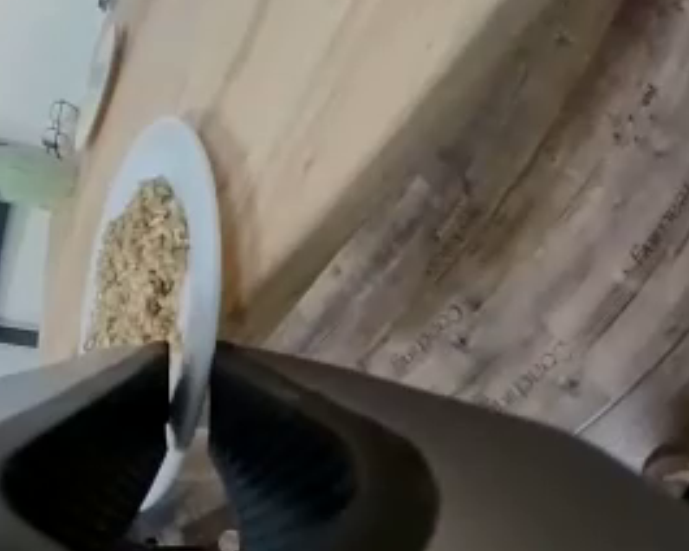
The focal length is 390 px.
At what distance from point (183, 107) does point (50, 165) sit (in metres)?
0.327

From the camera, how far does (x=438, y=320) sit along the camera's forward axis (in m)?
0.908

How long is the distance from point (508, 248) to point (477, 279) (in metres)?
0.087

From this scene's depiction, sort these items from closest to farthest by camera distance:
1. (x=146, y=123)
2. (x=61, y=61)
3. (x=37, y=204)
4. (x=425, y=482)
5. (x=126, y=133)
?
1. (x=425, y=482)
2. (x=146, y=123)
3. (x=126, y=133)
4. (x=37, y=204)
5. (x=61, y=61)

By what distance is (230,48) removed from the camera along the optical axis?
0.414 feet

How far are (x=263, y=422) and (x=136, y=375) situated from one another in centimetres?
3.1

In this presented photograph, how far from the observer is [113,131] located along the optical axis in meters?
0.255

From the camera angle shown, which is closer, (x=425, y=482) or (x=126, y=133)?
(x=425, y=482)

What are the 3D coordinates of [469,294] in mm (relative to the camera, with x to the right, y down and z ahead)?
(254, 44, 867)

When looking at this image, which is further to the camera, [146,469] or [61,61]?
[61,61]

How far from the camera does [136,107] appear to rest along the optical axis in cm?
21.3

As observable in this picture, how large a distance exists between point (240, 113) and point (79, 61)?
1.007m

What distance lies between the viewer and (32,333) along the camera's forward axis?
137.2cm

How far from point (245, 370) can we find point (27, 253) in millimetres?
1426

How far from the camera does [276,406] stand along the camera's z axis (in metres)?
0.088

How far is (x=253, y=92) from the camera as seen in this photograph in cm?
11.1

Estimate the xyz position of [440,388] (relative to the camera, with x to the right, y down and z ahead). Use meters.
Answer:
(0.204, 0.236, 0.891)

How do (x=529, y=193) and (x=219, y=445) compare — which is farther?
(x=529, y=193)

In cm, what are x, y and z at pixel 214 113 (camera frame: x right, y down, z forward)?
(-4.5, -5.8, 13.0)

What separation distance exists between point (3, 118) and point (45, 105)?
13.5 cm

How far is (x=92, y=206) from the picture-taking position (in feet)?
0.899

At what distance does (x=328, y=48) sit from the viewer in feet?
0.289

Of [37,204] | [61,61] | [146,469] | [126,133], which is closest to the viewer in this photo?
[146,469]
